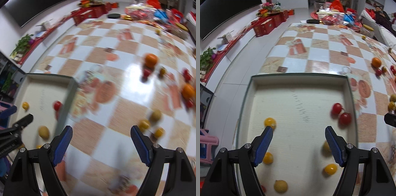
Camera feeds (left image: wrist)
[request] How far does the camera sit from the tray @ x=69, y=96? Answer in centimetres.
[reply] 18.3 cm or so.
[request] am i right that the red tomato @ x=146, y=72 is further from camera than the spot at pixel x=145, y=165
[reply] Yes
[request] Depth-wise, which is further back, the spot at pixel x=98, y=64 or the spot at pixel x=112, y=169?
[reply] It would be the spot at pixel x=98, y=64.
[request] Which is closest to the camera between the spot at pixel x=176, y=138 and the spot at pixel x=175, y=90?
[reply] That would be the spot at pixel x=176, y=138.
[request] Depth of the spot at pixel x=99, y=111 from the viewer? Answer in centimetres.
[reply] It's about 18.3 cm away.
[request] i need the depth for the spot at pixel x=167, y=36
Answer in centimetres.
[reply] Roughly 23.3 cm from the viewpoint.
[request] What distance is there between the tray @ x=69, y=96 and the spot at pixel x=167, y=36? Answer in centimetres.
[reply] They're about 42.4 cm apart.
